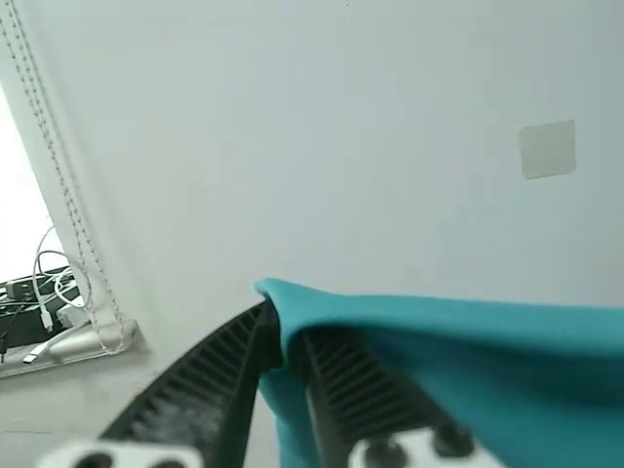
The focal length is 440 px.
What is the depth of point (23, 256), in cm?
66.0
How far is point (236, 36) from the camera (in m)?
0.517
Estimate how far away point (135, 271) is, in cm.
58.4
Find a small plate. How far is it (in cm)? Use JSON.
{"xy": [546, 147], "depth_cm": 52.7}
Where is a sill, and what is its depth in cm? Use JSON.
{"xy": [82, 346], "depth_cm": 60.9}
